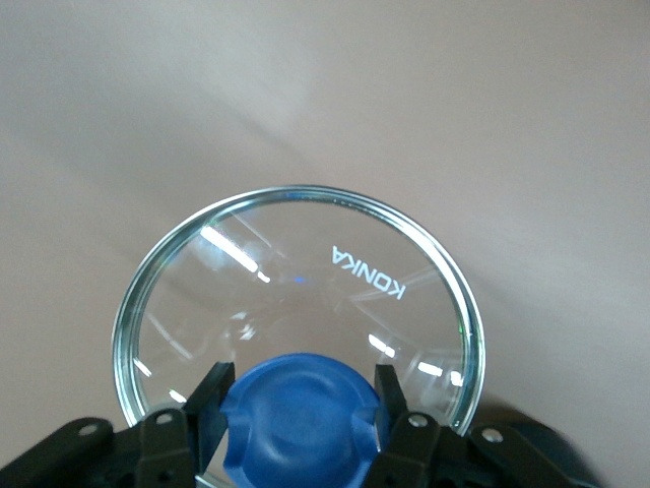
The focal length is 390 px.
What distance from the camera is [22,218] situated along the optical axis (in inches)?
15.54

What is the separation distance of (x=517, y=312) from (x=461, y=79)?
0.222 meters

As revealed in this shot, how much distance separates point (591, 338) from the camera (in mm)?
378

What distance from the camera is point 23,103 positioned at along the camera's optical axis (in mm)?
372

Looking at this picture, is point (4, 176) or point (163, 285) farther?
point (4, 176)

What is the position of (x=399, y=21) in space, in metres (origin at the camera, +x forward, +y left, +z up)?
(0.336, -0.061, 0.195)

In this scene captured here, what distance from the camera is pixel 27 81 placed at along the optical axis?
368mm

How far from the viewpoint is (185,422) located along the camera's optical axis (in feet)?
0.366

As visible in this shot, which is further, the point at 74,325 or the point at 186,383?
the point at 74,325

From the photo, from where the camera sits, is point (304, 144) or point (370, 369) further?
point (304, 144)

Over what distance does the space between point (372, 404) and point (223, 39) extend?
13.27 inches

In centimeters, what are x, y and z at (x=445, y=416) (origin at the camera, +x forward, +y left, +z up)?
(20.3, -6.1, -8.7)

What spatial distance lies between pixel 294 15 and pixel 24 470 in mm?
359

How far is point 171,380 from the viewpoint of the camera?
0.831 feet

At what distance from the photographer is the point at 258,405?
142 millimetres

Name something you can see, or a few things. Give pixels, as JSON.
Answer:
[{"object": "lid", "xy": [304, 295]}]

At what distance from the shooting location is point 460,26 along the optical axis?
333 mm

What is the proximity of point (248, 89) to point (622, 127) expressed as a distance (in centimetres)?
33.1
